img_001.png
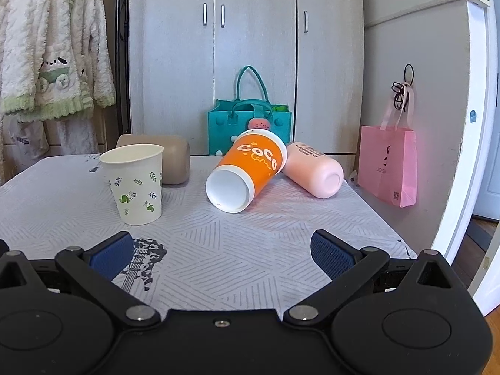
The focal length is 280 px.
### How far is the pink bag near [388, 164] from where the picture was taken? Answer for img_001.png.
approx. 84.2 cm

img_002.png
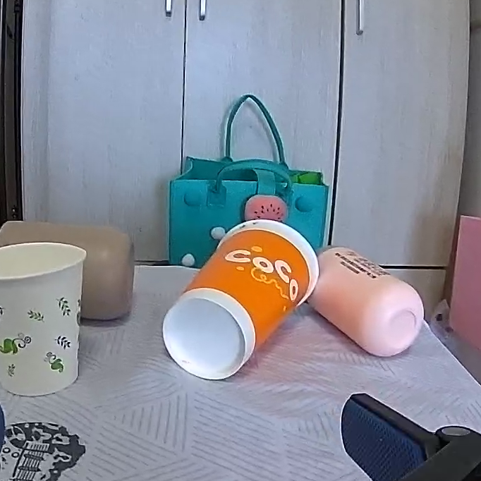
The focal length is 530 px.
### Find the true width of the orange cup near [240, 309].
approx. 6.5 cm

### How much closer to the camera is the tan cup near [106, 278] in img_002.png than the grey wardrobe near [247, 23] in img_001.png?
59.7 cm

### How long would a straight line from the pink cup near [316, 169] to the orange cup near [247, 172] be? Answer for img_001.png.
approx. 10.3 cm

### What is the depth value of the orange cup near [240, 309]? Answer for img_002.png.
approx. 31.4 cm

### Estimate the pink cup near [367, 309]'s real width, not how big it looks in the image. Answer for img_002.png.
approx. 5.6 cm

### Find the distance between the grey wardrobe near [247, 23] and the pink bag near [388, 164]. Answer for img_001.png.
approx. 75.3 cm

